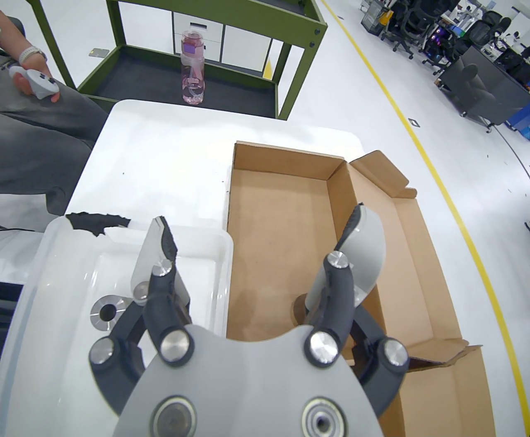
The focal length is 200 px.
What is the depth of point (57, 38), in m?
1.420
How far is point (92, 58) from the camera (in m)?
1.370
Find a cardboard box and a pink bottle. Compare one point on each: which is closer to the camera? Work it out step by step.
Cardboard box: pixel (291, 205), depth: about 38.4 cm
Pink bottle: pixel (192, 55), depth: about 59.0 cm
Depths: 38.4 < 59.0
Closer to the camera: cardboard box
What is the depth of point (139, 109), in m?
0.426
